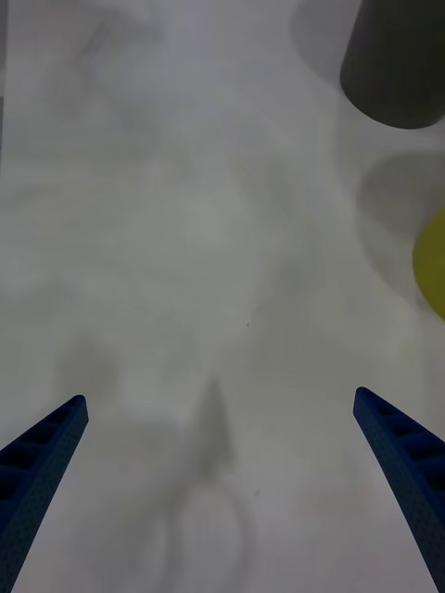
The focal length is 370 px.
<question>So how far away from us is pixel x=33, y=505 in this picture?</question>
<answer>9.7 centimetres</answer>
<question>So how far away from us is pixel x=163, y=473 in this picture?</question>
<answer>29.2 centimetres</answer>
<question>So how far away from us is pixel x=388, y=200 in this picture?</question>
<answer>44.2 centimetres</answer>
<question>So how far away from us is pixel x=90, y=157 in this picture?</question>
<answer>40.4 centimetres</answer>
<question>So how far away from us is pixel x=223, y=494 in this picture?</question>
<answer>29.4 centimetres</answer>
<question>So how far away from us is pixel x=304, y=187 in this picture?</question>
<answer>43.2 centimetres</answer>
